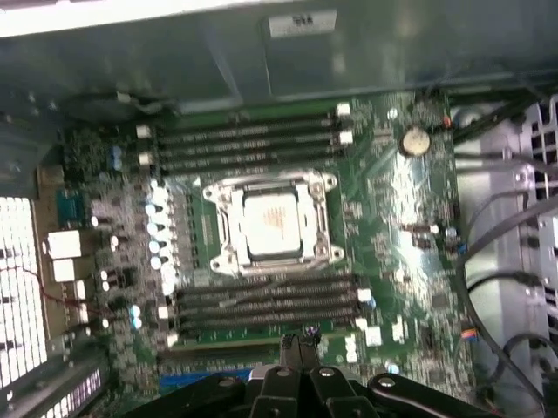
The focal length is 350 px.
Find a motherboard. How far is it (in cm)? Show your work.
Location: (255, 225)
Endpoints: (96, 270), (461, 243)
Size in pixels = √((461 - 96)² + (270 - 243)²) = 366 px
True size ≈ 28.6 cm
Distance from the camera = focal length × true size / size in pixels = 350 × 28.6 / 366 = 27.3 cm
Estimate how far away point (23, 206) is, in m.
0.23
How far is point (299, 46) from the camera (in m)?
0.18
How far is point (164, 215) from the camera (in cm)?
27.1
